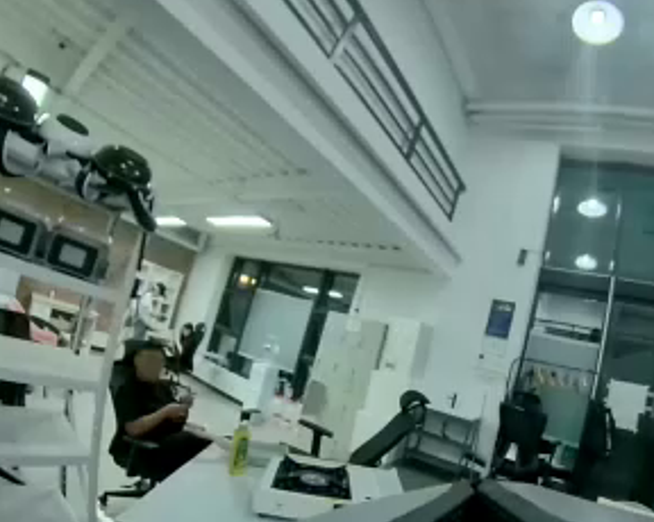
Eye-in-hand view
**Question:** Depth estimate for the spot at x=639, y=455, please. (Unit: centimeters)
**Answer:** Approximately 217.1 centimeters

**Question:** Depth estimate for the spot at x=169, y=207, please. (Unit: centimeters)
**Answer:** Approximately 555.1 centimeters

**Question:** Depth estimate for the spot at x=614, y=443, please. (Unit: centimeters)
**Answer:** Approximately 238.8 centimeters

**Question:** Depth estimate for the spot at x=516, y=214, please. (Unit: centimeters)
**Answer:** Approximately 389.4 centimeters

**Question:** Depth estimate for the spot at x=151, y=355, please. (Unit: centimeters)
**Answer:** Approximately 241.8 centimeters

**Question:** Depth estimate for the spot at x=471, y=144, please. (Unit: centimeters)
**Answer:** Approximately 469.1 centimeters

